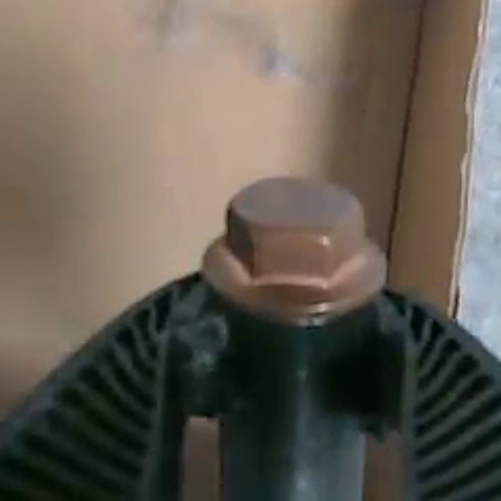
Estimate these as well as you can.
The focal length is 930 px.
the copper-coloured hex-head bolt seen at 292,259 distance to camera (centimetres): 10.0
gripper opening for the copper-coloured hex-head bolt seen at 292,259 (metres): 0.020
